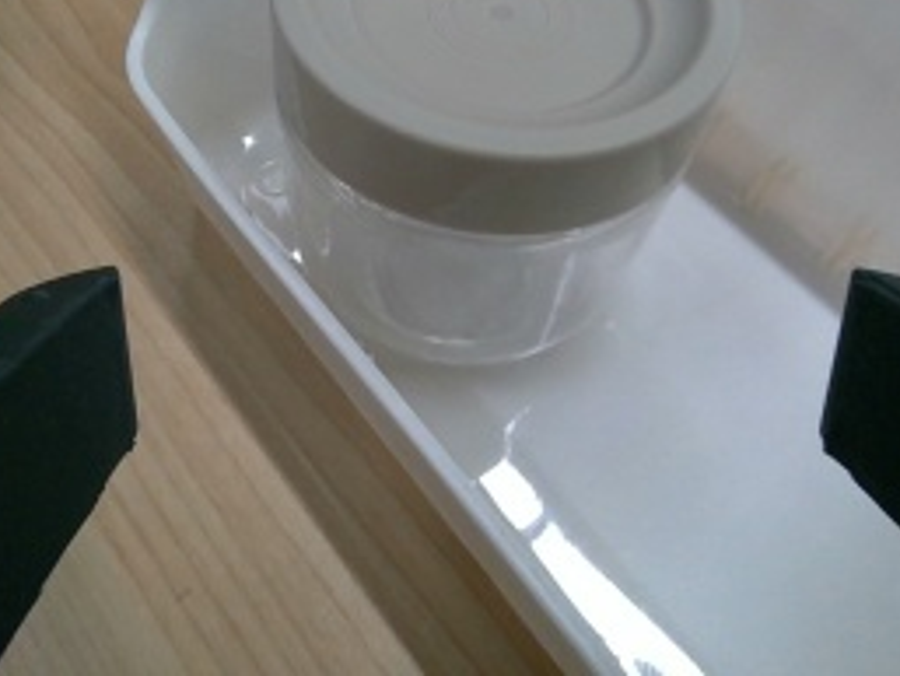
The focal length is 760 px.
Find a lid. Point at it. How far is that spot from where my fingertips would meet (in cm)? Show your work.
Where the fingertips would meet: pixel (468, 299), depth ≈ 11.2 cm
Lid: pixel (506, 5), depth ≈ 12.9 cm
Ahead = object depth - fingertip depth = 12.9 - 11.2 = 1.7 cm
Right of the fingertips ≈ 0.8 cm
Down from the fingertips ≈ -4.9 cm
Distance = sqrt(ahead^2 + right^2 + down^2) = sqrt(1.7^2 + 0.8^2 + (-4.9)^2) = 5.2 cm
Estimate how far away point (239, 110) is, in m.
0.212
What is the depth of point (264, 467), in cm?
17.2
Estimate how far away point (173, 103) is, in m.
0.188
